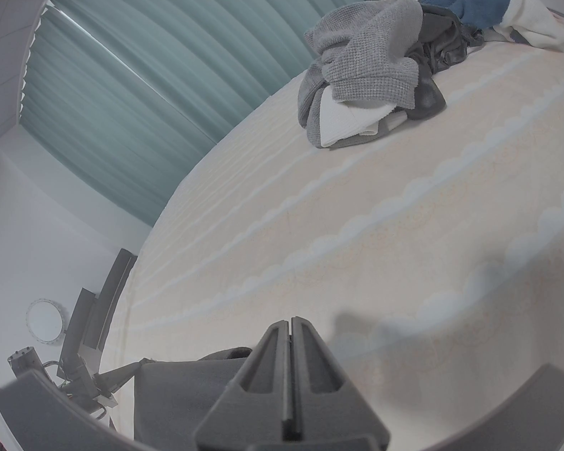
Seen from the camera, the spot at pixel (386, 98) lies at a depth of 12.4 centimeters.
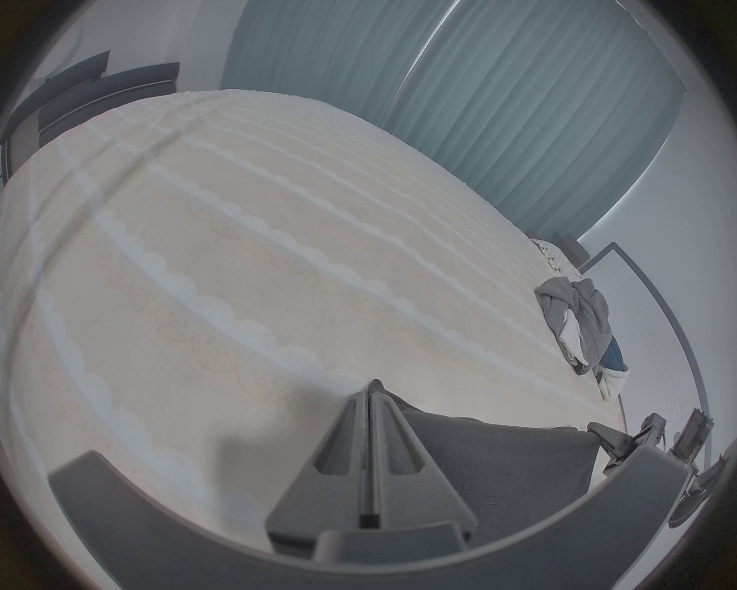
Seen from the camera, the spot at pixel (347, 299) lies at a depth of 14.0 centimeters.
